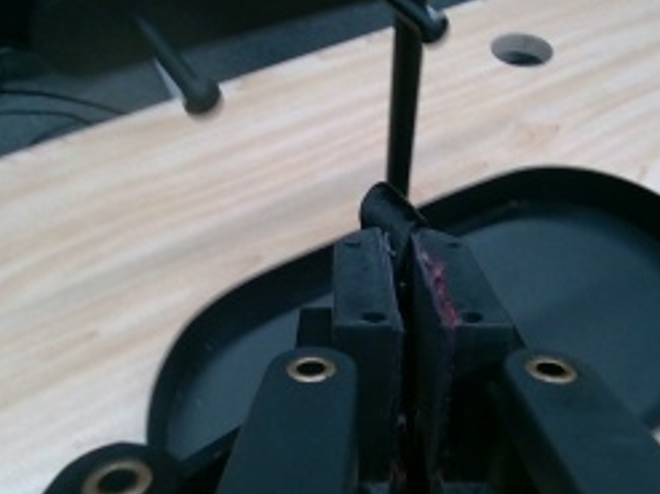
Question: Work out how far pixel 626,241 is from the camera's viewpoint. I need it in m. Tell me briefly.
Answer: Around 0.333 m.

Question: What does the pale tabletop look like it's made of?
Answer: Light-coloured wood

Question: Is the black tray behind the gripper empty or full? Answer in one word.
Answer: Empty

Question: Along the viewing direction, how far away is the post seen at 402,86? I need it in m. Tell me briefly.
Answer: Approximately 0.227 m.

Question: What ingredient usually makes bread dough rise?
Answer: Yeast

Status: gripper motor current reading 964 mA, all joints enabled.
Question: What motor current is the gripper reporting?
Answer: 964 mA

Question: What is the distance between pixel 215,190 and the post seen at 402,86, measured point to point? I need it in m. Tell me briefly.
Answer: Approximately 0.183 m.

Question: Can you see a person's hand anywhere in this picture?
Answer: No, no hand is visible.

